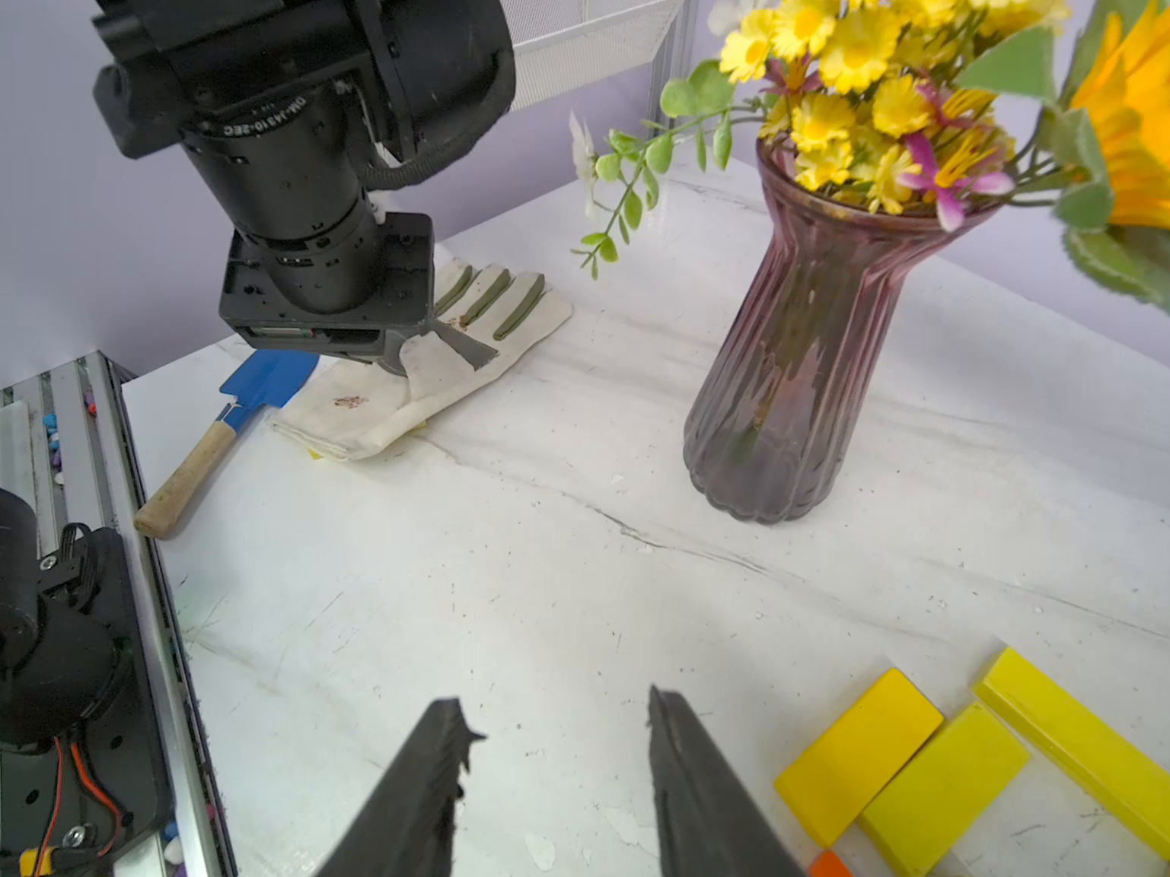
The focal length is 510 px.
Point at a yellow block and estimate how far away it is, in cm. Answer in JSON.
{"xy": [1104, 763], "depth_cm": 25.1}
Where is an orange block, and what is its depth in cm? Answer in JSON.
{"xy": [826, 871], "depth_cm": 23.5}
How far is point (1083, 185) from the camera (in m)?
0.14
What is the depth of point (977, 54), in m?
0.16
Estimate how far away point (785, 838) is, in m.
0.25
